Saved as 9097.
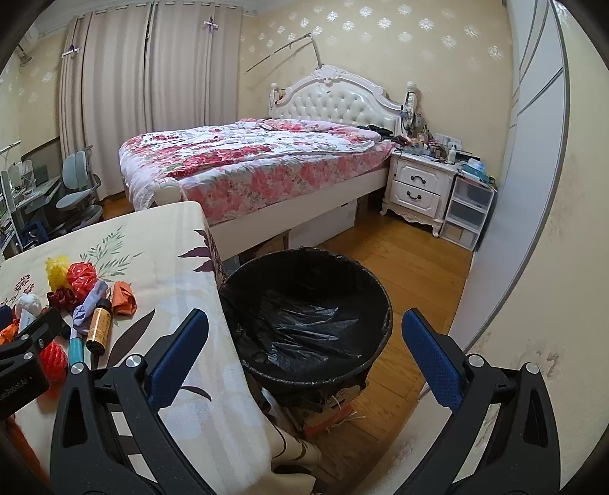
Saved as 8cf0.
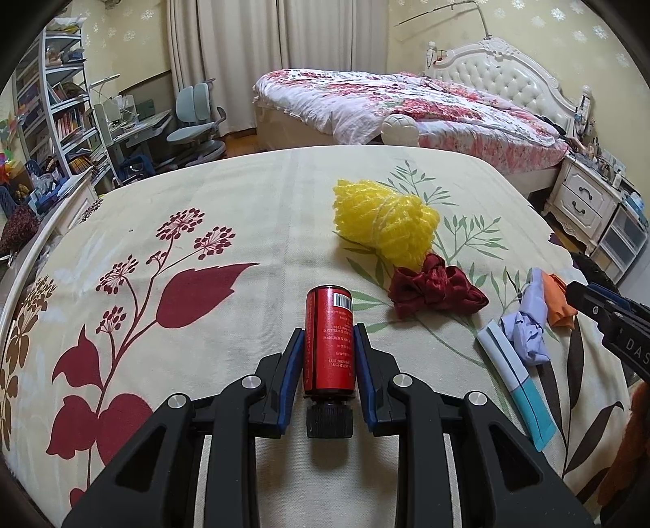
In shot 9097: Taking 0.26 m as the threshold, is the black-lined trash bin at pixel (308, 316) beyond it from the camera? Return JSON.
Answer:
{"estimate": true}
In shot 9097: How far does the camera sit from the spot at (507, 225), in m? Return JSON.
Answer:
{"estimate_m": 0.60}
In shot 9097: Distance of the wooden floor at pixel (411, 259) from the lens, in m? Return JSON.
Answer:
{"estimate_m": 1.42}
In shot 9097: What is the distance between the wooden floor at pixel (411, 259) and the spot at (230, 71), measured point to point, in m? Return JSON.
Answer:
{"estimate_m": 3.31}
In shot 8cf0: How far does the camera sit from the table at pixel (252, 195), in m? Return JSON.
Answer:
{"estimate_m": 0.25}
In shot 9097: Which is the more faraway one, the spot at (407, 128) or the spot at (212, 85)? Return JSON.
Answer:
{"estimate": "spot at (212, 85)"}
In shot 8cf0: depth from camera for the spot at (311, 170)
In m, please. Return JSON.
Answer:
{"estimate_m": 0.29}
